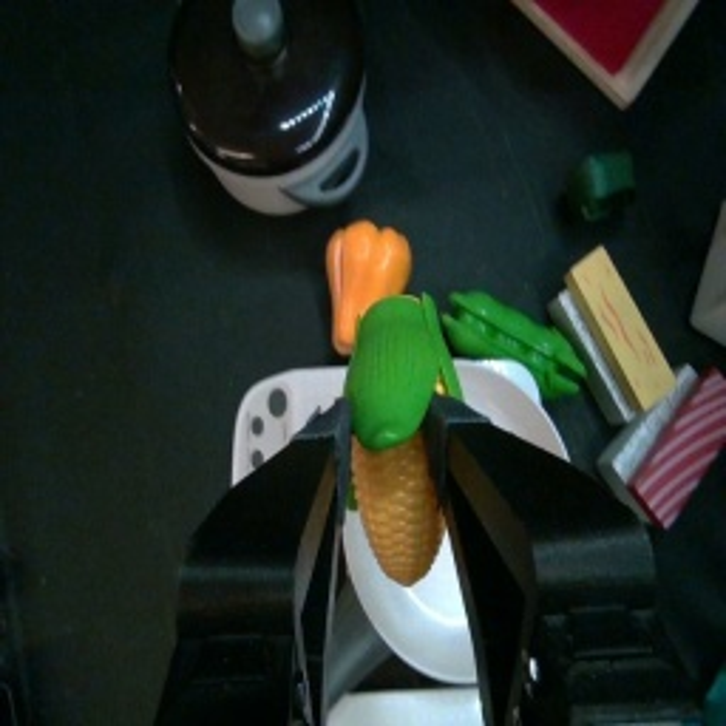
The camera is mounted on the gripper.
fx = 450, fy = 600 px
(1) Which has the larger depth value, pixel (302, 228) or the orange carrot at (361, 273)?
A. the orange carrot at (361, 273)
B. pixel (302, 228)
Solution: B
(2) Please give distance of the pan at (270, 109) from the orange carrot at (361, 273).
A. 5.2 centimetres
B. 1.9 centimetres
C. 3.2 centimetres
D. 8.6 centimetres
Solution: D
(3) Is it more than 46 centimetres from the camera to the pan at (270, 109)?
A. Yes
B. No
Solution: B
(4) For my depth test, please say which of the white bowl at (426, 611) and pixel (43, 446) is the farther object.
A. the white bowl at (426, 611)
B. pixel (43, 446)
Solution: B
(5) What is the depth value of pixel (26, 293)?
A. 31.8 centimetres
B. 17.9 centimetres
Solution: A
(6) Could you tell me how far apart the white bowl at (426, 611) and pixel (242, 582) really are?
A. 14.0 centimetres
B. 31.7 centimetres
C. 21.0 centimetres
D. 47.7 centimetres
Solution: C
